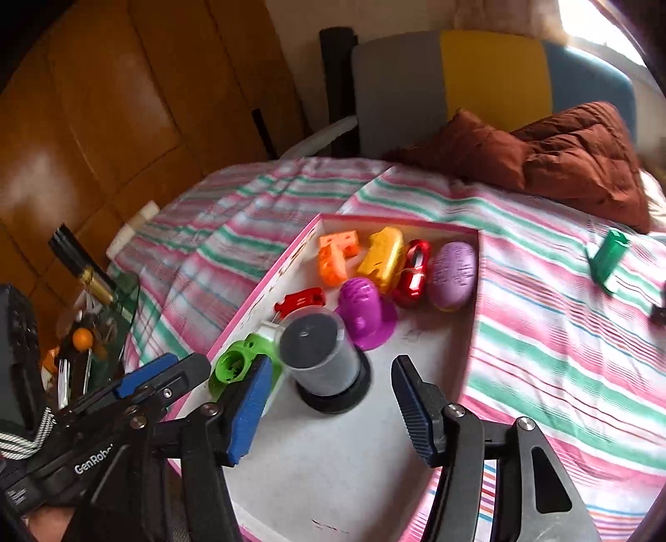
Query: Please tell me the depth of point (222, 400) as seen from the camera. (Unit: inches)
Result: The depth is 3.2 inches.
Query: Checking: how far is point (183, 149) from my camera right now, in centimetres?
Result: Point (183, 149) sits about 78.6 centimetres away.
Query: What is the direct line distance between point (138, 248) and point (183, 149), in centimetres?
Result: Approximately 52.1 centimetres.
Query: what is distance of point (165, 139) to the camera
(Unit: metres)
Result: Depth: 0.702 metres.
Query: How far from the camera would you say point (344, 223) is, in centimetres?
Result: Point (344, 223) sits about 28.6 centimetres away.
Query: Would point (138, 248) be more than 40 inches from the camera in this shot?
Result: no
